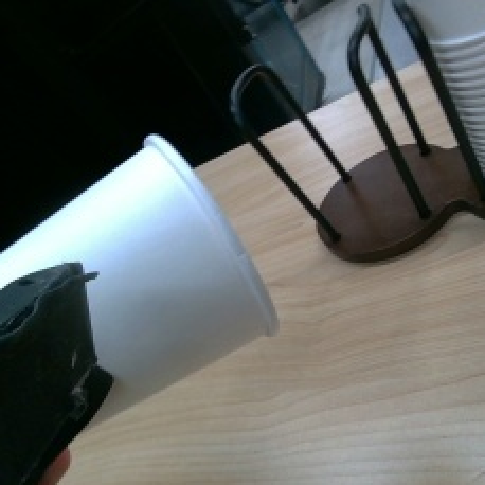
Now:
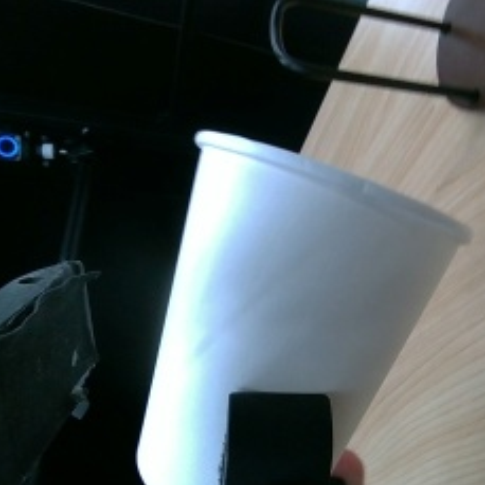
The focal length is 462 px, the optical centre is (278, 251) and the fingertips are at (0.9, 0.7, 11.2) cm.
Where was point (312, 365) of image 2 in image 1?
[125, 354]
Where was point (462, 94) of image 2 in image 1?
[329, 230]
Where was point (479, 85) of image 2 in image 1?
[343, 233]
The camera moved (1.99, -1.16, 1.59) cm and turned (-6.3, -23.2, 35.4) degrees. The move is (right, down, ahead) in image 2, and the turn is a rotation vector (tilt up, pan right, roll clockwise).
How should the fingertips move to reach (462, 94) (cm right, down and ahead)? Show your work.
In image 1: (329, 230)
Lens distortion: small, but there's too little parallax to triangulate reliably
Depth by eye: about 26.7 cm
Right of the camera = (x - centre x) * depth / focal length = (462 - 278) * 26.7 / 462 = 10.6 cm
Down from the camera = (y - centre y) * depth / focal length = (94 - 251) * 26.7 / 462 = -9.1 cm
Offset = (right, down, depth) - fingertips = (10.6, -9.1, 26.7) - (0.9, 0.7, 11.2) = (9.7, -9.8, 15.5) cm
Is that point where the fingertips would close? no
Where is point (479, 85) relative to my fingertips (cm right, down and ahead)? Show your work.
In image 1: (343, 233)
Lens distortion: small, but there's too little parallax to triangulate reliably
Depth by eye: about 26.7 cm
Right of the camera = (x - centre x) * depth / focal length = (479 - 278) * 26.7 / 462 = 11.6 cm
Down from the camera = (y - centre y) * depth / focal length = (85 - 251) * 26.7 / 462 = -9.6 cm
Offset = (right, down, depth) - fingertips = (11.6, -9.6, 26.7) - (0.9, 0.7, 11.2) = (10.7, -10.3, 15.5) cm
Is that point where the fingertips would close? no
